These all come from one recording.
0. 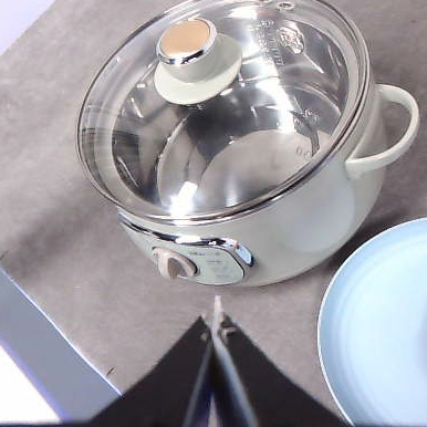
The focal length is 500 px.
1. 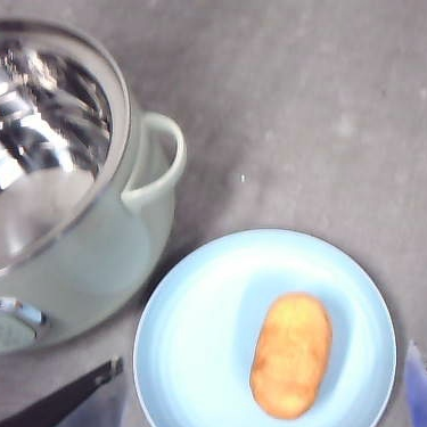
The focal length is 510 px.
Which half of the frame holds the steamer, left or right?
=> Left
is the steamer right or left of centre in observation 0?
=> Right
